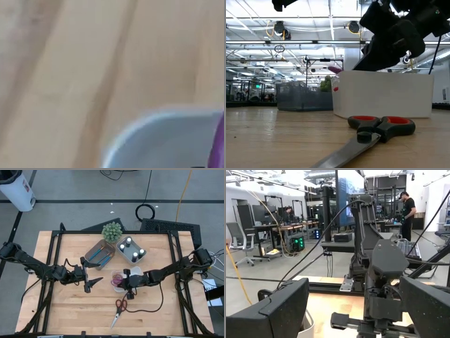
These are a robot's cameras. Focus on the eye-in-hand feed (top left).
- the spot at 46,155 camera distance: 8 in.
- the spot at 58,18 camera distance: 10 in.
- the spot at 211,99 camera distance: 8 in.
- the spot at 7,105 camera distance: 8 in.
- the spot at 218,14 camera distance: 10 in.
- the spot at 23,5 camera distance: 10 in.
